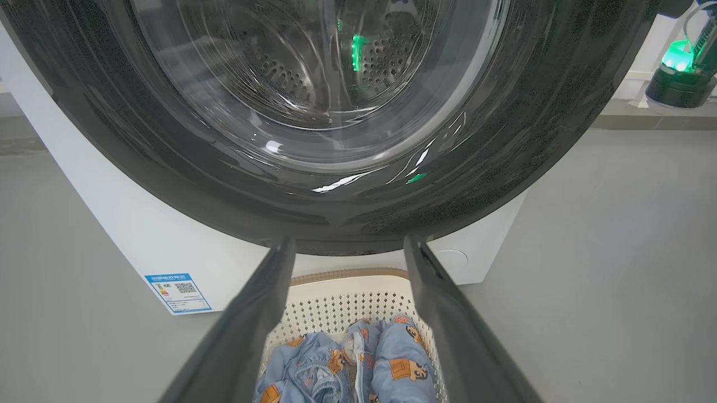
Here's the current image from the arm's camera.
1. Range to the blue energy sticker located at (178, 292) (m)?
From the viewpoint of this photo, the blue energy sticker located at (178, 292) is 0.432 m away.
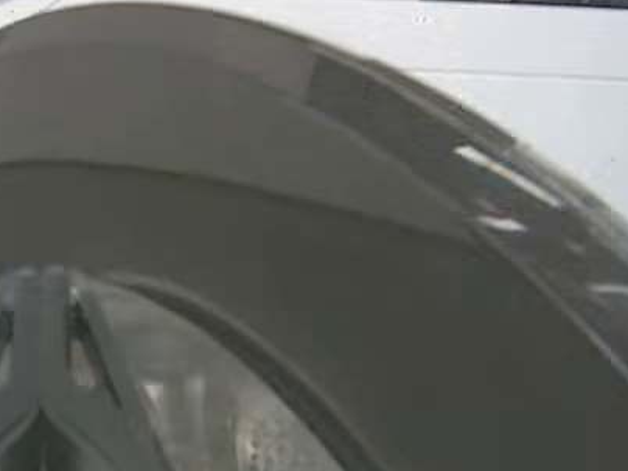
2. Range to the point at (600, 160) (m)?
From the viewpoint of this photo, the point at (600, 160) is 0.454 m away.
